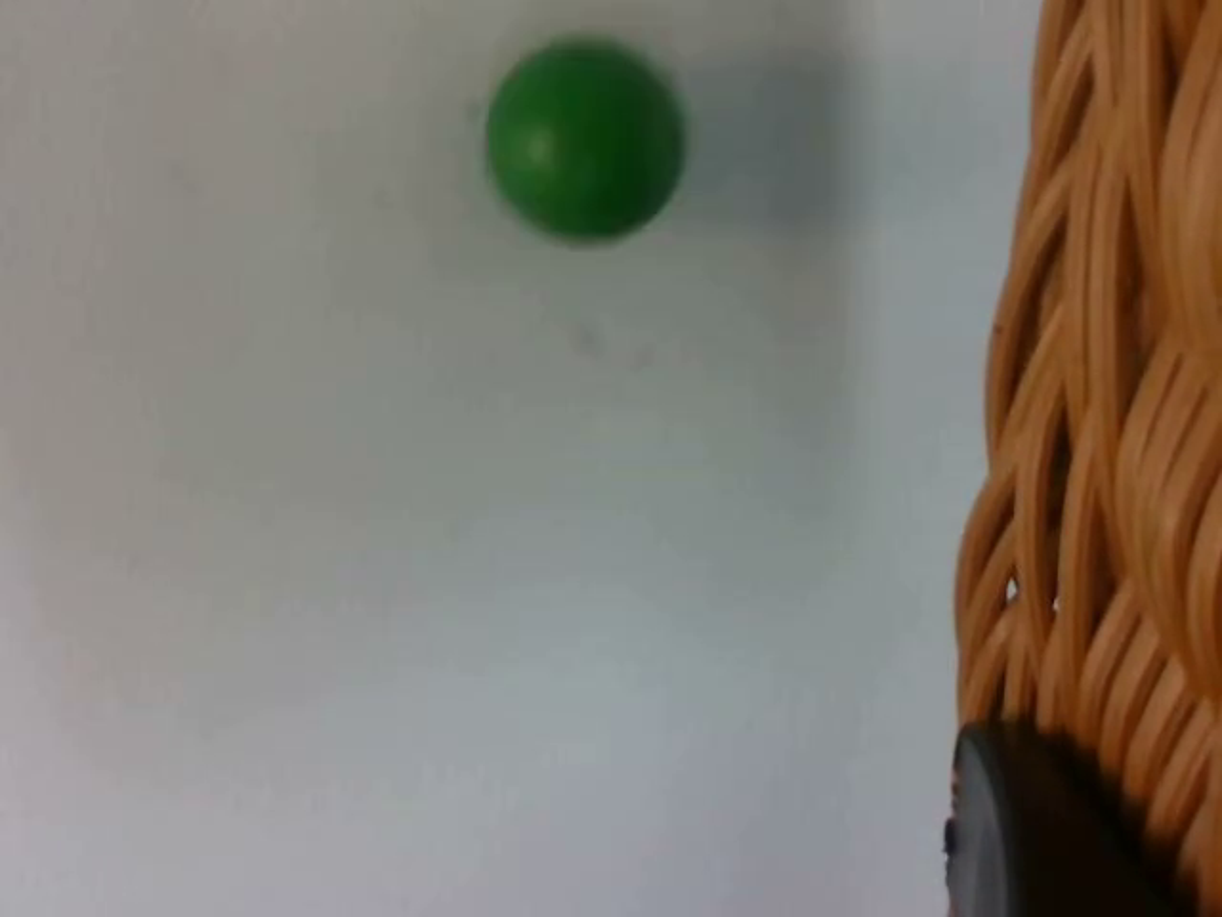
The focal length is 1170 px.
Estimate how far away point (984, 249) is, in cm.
34.2
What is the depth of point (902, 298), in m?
0.334
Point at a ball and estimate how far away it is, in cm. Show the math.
Position in the image: (587, 140)
Edges: (485, 139), (684, 139)
Size in the image = 684 - 485 = 199 px
Actual size: about 4.5 cm
Depth = focal length * actual size / size in the image = 1170 * 4.5 / 199 = 26.5 cm
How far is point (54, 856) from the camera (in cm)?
26.4
